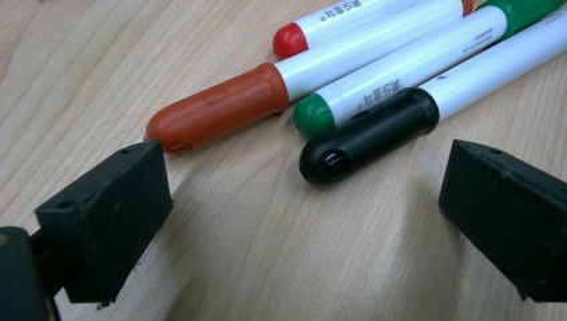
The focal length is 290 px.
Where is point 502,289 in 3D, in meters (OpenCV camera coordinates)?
(0.066, 0.039, 0.086)

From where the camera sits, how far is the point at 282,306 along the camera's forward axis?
84 millimetres

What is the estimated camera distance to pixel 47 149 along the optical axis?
10.3cm

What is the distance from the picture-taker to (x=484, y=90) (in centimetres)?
10.0

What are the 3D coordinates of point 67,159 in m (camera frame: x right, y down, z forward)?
(-0.076, 0.000, 0.101)

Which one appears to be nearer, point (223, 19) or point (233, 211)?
point (233, 211)

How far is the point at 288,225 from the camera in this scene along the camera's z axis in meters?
0.093

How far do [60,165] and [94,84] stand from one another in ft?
0.113

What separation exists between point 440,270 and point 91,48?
6.12 inches

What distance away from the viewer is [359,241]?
0.091 meters

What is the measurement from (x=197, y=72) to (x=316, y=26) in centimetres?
5.0

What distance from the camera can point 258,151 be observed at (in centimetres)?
10.3

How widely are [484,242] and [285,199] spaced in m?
0.056

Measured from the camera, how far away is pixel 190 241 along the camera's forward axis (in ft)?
0.298

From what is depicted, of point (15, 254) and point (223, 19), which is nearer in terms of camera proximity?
point (15, 254)

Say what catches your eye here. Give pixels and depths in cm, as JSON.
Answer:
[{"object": "black-capped marker", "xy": [373, 131], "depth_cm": 8.8}]

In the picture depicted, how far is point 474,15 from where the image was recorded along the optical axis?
10.9 cm

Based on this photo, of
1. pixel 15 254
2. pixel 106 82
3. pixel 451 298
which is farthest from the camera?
pixel 106 82
